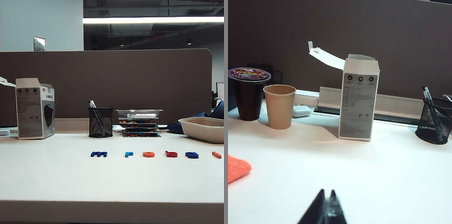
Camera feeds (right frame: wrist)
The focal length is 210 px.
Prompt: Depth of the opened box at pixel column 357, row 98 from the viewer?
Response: Depth: 46.6 centimetres.

